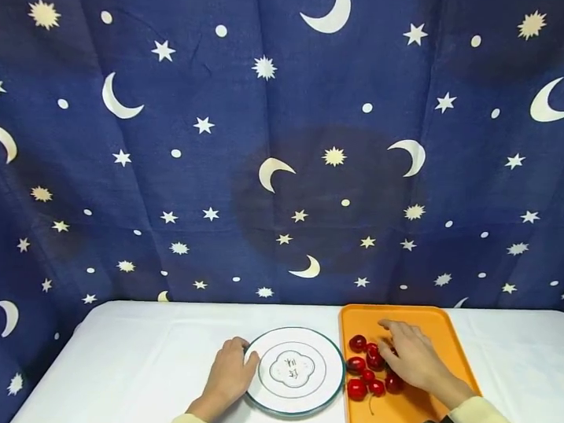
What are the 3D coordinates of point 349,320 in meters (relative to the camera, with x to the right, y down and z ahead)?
(0.135, 0.239, 0.717)

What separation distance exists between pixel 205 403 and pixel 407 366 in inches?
11.47

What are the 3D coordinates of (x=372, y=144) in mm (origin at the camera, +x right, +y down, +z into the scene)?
(136, -111, 550)

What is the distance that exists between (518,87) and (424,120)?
139mm

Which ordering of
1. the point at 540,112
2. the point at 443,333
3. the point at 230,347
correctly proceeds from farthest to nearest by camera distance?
the point at 443,333, the point at 230,347, the point at 540,112

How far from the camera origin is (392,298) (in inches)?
28.97

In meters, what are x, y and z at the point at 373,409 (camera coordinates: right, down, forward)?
(0.142, 0.342, 0.559)

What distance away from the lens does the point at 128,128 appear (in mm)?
558

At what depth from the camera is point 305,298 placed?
763 millimetres

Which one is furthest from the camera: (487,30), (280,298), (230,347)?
(280,298)

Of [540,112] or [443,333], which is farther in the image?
[443,333]

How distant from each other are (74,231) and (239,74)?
0.456m

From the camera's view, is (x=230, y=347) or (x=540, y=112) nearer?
(x=540, y=112)

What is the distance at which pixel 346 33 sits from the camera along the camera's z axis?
466mm

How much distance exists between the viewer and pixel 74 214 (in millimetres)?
671

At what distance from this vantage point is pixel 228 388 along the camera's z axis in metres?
0.521

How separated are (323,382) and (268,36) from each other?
22.81 inches

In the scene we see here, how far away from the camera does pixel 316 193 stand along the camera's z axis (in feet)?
1.970

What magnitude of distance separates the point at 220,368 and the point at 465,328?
0.464 meters

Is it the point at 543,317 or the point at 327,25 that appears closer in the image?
the point at 327,25

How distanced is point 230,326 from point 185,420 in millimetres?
269

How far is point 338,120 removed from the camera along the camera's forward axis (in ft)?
1.745

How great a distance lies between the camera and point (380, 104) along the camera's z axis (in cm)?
51.4
